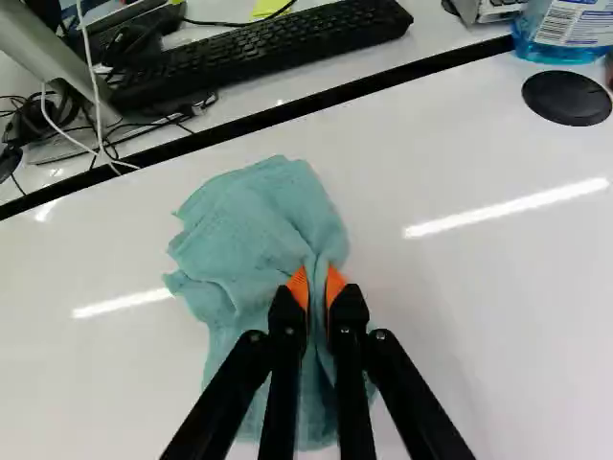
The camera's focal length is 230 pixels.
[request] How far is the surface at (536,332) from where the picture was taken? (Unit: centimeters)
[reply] 16.8 cm
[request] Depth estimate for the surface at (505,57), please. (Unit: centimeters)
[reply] 28.3 cm
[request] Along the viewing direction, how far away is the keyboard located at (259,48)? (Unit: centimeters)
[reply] 31.9 cm
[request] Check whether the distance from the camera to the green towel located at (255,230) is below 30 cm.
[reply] yes
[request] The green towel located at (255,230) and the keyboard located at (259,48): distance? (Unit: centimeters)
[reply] 28.1 cm
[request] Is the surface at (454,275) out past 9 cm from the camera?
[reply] yes
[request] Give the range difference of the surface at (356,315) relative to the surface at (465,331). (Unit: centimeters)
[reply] -4.7 cm
